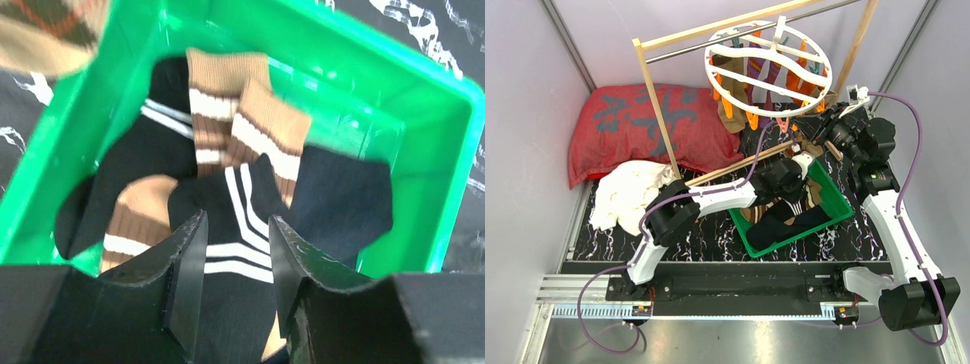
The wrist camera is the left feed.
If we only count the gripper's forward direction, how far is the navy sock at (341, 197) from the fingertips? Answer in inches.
2.2 in.
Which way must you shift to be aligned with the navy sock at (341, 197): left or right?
Right.
